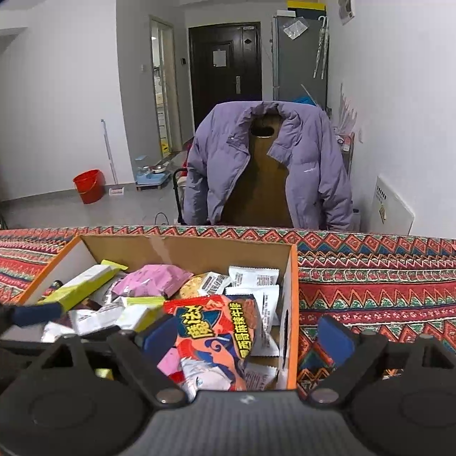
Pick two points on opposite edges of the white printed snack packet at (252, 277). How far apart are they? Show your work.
True size ~ 5.9 cm
Edge pixels: (230, 276), (277, 279)
Size in the image = sqrt((277 - 230)**2 + (279 - 276)**2) = 47 px
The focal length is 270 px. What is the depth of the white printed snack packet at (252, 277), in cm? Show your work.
Distance = focal length * true size / size in the image = 270 * 5.9 / 47 = 33.9 cm
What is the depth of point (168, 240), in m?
0.34
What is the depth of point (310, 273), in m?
0.37
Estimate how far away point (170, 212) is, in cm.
215.0
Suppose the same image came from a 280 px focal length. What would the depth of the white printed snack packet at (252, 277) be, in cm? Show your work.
Distance = focal length * true size / size in the image = 280 * 5.9 / 47 = 35.1 cm
